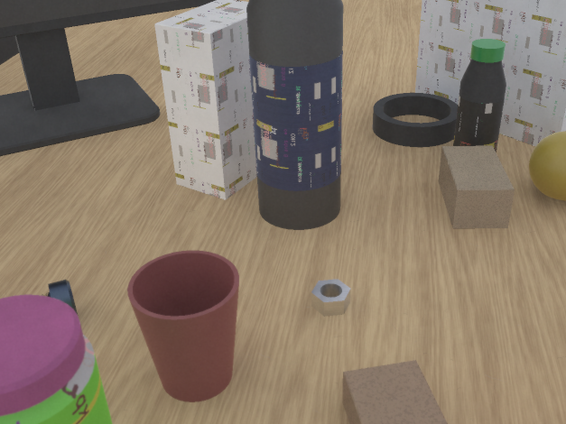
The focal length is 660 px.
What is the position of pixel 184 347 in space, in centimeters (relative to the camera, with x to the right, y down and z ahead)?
(-5.8, 8.0, 38.6)

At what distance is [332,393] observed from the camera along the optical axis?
422 mm

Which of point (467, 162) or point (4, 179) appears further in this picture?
point (4, 179)

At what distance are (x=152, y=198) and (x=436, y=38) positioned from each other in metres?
0.372

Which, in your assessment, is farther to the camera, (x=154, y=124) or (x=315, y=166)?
(x=154, y=124)

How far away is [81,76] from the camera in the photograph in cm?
93.9

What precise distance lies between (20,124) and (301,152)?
0.403m

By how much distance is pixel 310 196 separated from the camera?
0.567 m

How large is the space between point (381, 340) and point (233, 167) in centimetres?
24.2

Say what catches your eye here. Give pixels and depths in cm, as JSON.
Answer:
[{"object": "bottle", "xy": [481, 96], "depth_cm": 61.8}, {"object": "cup", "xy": [189, 339], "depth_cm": 38.2}, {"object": "box", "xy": [208, 96], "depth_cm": 58.0}]

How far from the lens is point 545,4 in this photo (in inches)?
25.10

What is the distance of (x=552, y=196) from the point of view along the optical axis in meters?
0.598

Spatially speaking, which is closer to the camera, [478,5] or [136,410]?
[136,410]

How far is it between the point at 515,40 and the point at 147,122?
0.421 metres

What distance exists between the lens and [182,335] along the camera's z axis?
1.243 ft

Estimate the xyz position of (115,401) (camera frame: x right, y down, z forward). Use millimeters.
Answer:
(-108, 122, 423)

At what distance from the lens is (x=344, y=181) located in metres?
0.655

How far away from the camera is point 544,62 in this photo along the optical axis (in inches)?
25.99
